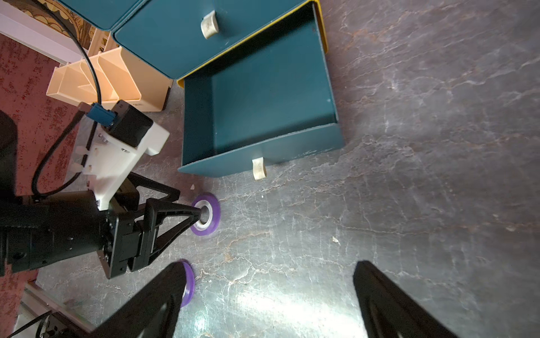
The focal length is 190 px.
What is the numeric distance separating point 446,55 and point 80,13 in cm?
33.8

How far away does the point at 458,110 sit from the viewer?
17.1 centimetres

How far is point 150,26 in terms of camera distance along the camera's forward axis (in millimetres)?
180

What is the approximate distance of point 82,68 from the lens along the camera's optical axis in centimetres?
38.4

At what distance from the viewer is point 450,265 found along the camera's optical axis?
0.153 metres

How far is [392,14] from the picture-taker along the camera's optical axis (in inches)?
8.46

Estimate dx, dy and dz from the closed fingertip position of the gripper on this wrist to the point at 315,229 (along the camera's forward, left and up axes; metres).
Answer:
(0.110, -0.053, -0.014)

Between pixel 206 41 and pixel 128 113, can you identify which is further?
pixel 206 41

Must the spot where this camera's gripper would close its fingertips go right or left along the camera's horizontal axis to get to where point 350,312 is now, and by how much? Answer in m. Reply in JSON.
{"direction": "right", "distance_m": 0.078}

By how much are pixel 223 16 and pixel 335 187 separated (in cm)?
19.4

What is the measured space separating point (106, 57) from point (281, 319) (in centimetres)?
47.8

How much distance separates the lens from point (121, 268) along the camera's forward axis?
0.588ft

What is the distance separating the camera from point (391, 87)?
20.0 centimetres

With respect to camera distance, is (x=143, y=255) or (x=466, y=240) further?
(x=143, y=255)

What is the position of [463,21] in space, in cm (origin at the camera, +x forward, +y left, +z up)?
(18.3, -19.2, 13.0)

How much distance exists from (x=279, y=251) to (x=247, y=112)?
0.589ft

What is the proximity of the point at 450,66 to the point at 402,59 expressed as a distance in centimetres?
4.2

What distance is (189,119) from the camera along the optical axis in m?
0.252

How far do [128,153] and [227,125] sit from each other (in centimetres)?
14.0

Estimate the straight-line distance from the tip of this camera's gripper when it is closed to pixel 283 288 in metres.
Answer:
0.137

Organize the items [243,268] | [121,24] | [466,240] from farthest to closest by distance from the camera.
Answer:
[243,268] → [121,24] → [466,240]

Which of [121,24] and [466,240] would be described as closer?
[466,240]

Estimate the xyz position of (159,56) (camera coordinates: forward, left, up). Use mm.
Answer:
(210, 119, 113)

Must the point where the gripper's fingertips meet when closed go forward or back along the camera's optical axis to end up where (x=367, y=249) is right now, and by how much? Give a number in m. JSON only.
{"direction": "forward", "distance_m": 0.085}

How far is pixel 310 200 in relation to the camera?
0.703 feet

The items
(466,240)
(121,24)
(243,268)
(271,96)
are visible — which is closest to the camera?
(466,240)

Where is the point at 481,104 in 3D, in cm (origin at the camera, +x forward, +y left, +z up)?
(16.5, -18.8, 4.9)
